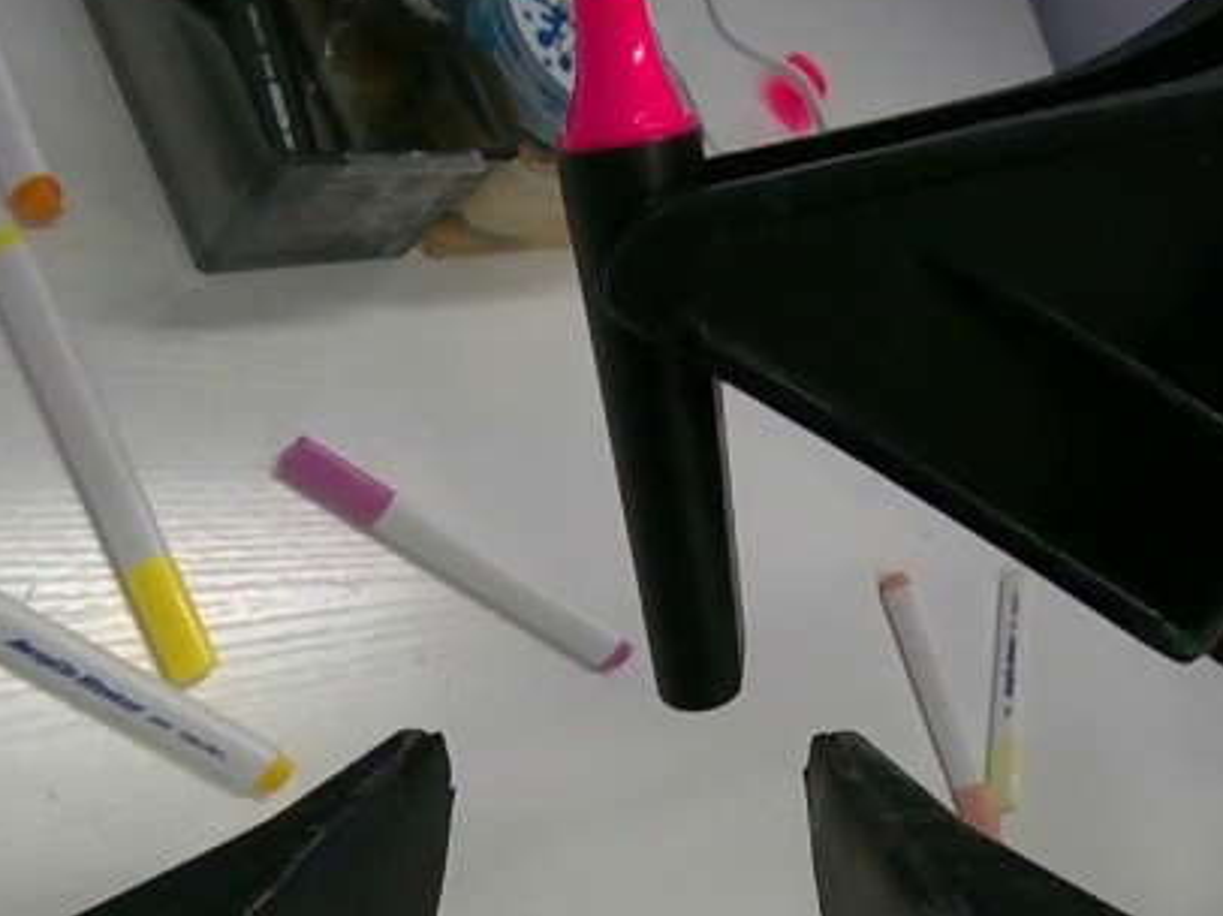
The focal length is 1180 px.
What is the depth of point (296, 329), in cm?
34.8
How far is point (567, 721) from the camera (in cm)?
37.0
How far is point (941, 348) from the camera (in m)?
0.131
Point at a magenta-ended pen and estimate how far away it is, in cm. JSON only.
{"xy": [311, 468], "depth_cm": 33.1}
